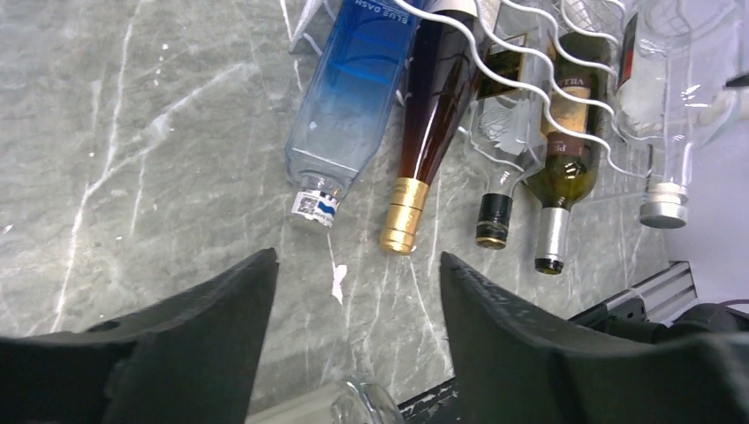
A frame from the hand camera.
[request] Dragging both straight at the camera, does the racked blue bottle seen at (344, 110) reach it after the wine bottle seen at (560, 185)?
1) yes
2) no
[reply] 2
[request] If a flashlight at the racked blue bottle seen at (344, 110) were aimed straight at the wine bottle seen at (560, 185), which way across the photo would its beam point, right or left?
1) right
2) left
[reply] 1
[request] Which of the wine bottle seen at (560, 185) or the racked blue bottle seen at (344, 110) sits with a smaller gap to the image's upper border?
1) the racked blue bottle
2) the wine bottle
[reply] 1
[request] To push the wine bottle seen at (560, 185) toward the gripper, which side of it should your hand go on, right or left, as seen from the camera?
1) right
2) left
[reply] 1
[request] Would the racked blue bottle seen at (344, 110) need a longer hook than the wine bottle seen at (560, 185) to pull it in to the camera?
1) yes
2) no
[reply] 2
